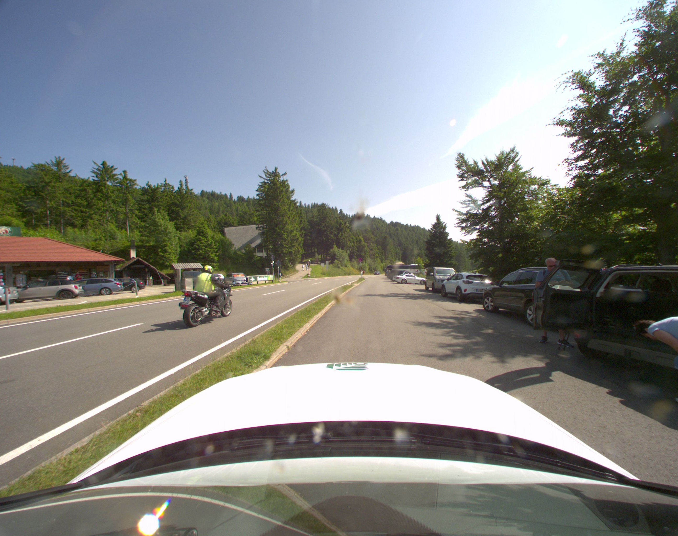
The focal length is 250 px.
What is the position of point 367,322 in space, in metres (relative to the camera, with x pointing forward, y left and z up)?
(7.43, -0.70, -1.61)

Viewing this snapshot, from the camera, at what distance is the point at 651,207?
7.19m

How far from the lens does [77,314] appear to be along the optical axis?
8.82m

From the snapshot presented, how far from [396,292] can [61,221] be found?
8024 centimetres

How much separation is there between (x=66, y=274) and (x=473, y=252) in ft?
135

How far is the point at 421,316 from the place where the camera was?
8040 mm

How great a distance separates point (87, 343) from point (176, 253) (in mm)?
40615

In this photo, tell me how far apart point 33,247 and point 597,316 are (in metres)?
43.5

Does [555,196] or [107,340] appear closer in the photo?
[107,340]

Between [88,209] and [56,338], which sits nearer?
[56,338]

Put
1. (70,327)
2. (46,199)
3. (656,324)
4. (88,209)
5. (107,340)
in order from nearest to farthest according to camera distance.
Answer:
1. (656,324)
2. (107,340)
3. (70,327)
4. (46,199)
5. (88,209)

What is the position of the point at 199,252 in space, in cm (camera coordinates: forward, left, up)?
(4034, 2285, 227)

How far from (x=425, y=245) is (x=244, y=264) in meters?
33.5

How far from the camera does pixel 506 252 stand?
1625cm

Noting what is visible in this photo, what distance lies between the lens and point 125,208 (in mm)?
59908

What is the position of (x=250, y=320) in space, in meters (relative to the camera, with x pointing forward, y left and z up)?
(7.56, 2.79, -1.60)

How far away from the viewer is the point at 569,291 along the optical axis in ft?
13.1

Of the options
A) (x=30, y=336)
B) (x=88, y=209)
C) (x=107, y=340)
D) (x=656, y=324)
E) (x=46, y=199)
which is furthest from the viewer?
(x=88, y=209)

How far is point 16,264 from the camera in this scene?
24.1m

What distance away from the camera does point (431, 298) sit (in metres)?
14.1

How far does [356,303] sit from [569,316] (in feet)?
25.6

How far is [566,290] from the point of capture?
3.95 m

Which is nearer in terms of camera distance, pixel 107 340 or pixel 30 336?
pixel 107 340
